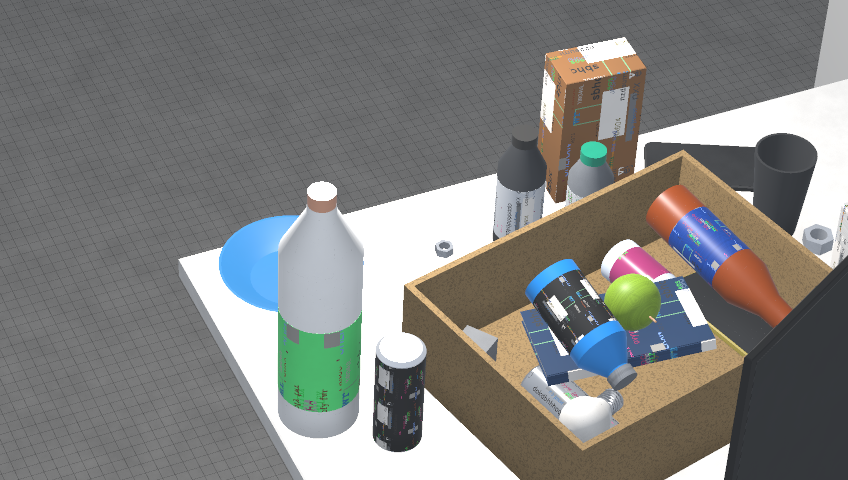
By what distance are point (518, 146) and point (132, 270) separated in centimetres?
114.9

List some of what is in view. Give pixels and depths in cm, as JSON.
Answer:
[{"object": "nut", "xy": [822, 238], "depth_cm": 308.7}]

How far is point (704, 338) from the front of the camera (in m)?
2.815

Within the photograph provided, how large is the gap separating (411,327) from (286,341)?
16.8 cm

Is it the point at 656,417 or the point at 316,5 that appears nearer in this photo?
the point at 656,417

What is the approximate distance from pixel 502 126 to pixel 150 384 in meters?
0.802

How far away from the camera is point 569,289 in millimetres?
2771

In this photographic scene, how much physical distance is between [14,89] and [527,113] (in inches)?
32.84

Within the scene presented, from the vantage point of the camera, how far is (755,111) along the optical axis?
10.716ft

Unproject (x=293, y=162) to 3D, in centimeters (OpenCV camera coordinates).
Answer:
(-20.6, -12.3, 416.7)

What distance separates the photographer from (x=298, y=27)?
443.0 cm

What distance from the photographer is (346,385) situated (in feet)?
9.126

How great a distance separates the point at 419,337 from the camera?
112.03 inches

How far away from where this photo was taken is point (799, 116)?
3262mm

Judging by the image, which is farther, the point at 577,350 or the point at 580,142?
the point at 580,142

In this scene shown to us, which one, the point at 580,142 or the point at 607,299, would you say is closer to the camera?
the point at 607,299

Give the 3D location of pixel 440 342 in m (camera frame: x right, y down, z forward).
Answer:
(0.018, 0.109, 2.811)

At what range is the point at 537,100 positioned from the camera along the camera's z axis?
4.308 meters
